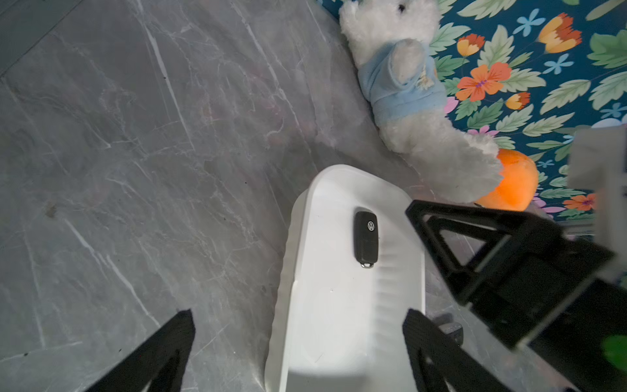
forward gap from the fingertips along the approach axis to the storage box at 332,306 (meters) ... 0.12
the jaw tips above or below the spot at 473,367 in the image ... above
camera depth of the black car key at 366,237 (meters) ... 0.28
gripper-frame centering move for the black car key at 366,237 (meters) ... 0.08 right, then 0.08 down
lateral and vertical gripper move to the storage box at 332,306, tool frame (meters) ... 0.03 right, then 0.14 down
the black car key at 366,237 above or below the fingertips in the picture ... above
